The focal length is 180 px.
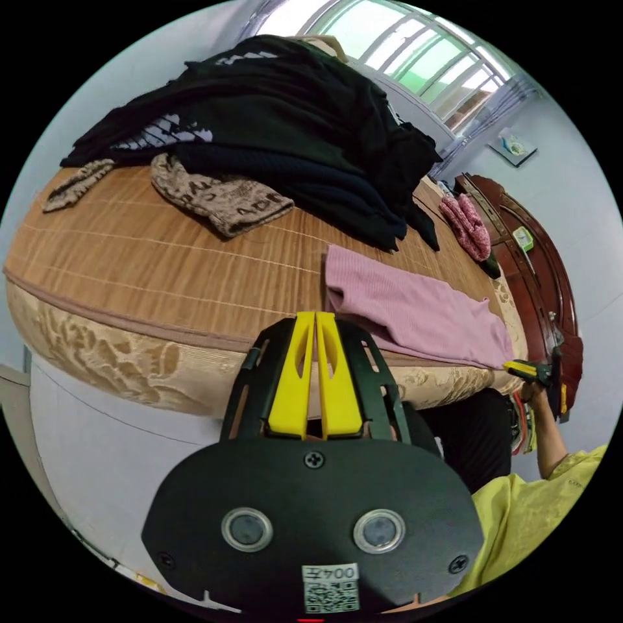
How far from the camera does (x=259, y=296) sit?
267mm

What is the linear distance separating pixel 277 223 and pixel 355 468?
0.389m

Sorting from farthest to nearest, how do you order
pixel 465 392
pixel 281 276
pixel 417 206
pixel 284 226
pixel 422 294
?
pixel 417 206 → pixel 465 392 → pixel 422 294 → pixel 284 226 → pixel 281 276

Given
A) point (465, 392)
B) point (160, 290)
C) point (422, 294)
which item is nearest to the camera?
point (160, 290)

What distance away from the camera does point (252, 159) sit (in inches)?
11.53

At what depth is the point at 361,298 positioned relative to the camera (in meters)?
0.320

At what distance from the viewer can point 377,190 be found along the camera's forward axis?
17.51 inches

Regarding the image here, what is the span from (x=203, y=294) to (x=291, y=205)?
10.70 inches

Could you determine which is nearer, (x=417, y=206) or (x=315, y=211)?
(x=315, y=211)

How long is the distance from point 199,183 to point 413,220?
2.386 feet

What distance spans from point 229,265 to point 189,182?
24.2cm

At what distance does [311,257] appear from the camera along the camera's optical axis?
1.104ft

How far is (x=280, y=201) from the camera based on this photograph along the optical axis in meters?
0.336

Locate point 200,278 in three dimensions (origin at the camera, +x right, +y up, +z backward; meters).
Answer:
(-0.167, 0.058, -0.240)

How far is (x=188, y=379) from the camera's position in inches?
8.21

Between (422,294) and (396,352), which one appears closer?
(396,352)

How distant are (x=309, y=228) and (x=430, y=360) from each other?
0.415 metres

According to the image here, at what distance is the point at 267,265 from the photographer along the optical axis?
0.962 feet

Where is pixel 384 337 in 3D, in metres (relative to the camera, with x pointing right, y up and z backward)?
(0.138, -0.040, -0.334)

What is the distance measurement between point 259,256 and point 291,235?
0.285 feet

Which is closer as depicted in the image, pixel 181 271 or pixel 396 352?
pixel 181 271

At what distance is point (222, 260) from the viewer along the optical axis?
26.5cm

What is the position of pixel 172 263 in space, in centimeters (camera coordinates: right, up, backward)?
(-21.8, 8.2, -22.8)
